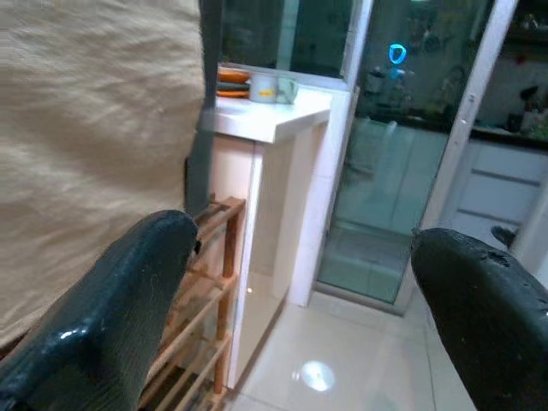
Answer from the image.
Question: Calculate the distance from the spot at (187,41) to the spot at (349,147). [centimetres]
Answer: About 88.7 cm

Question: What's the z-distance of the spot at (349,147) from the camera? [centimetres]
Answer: About 120.5 cm

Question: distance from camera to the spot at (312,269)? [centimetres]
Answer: About 121.5 cm

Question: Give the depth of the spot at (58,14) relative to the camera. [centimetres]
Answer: About 25.8 cm

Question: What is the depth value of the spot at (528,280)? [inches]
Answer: About 2.6 in

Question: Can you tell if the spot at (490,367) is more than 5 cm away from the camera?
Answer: Yes

